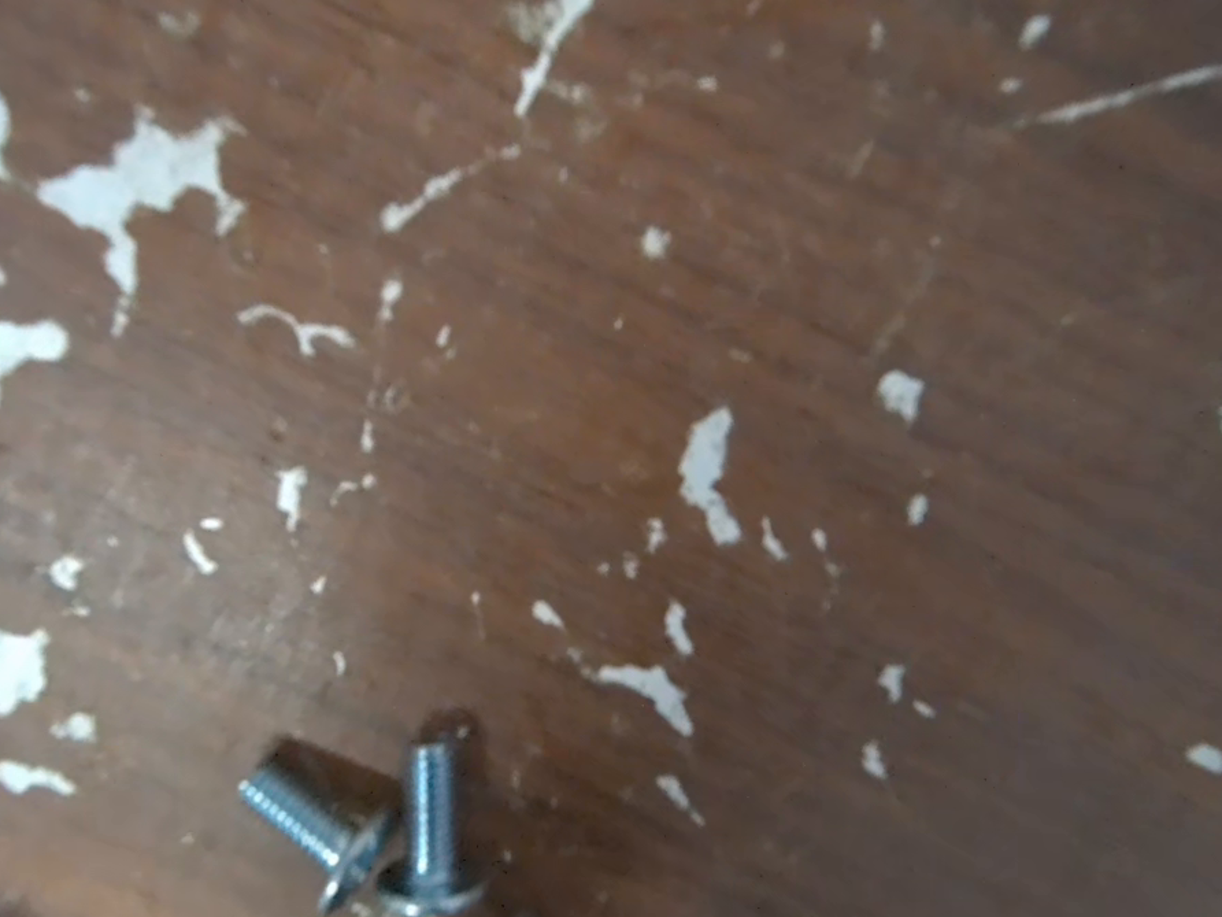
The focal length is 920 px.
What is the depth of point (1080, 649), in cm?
9.2
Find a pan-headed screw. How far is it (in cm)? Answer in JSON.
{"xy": [348, 843], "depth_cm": 9.4}
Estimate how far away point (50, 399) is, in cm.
9.1
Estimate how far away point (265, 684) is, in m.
0.098
